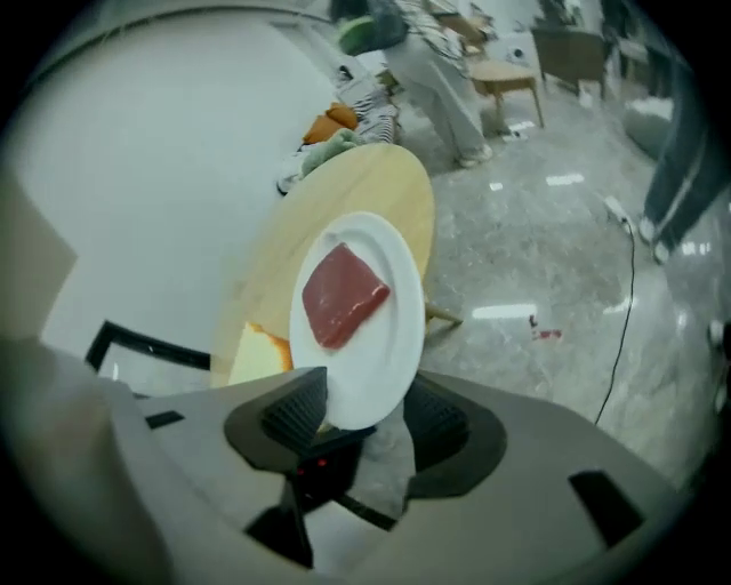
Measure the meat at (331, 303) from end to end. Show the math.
True size ≈ 6.0 cm
Edges: (310, 327), (368, 265)
Size in the image = sqrt((368 - 310)^2 + (327 - 265)^2) = 85 px
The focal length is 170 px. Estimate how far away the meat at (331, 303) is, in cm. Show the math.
Distance from the camera = focal length * true size / size in the image = 170 * 6.0 / 85 = 12.0 cm
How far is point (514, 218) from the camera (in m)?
0.702
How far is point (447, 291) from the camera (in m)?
0.799
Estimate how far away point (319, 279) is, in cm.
12.9
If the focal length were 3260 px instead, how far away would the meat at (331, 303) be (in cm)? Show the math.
Distance from the camera = focal length * true size / size in the image = 3260 * 6.0 / 85 = 230.1 cm
